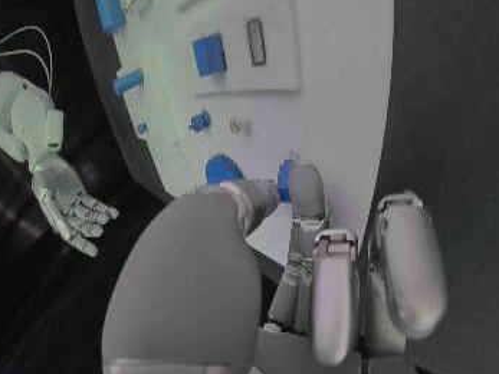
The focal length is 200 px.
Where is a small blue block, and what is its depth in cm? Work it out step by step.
Pixel: (210, 58)
Edges: (206, 38), (213, 74)
Size in the image = sqrt((213 - 206)**2 + (74 - 38)**2) = 37 px
Actual size ~ 2.2 cm
Depth = focal length * actual size / size in the image = 200 * 2.2 / 37 = 11.9 cm
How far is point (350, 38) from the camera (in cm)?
8.0
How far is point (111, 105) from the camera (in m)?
0.39
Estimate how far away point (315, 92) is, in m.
0.11
